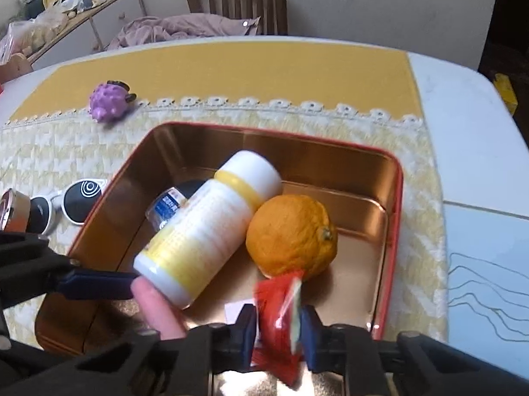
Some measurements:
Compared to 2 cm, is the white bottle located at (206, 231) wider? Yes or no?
yes
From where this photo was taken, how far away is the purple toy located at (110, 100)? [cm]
31.3 cm
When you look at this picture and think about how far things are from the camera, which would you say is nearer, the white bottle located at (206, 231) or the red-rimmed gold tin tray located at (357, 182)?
the white bottle
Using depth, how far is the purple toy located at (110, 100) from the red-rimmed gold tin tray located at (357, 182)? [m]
0.294 m
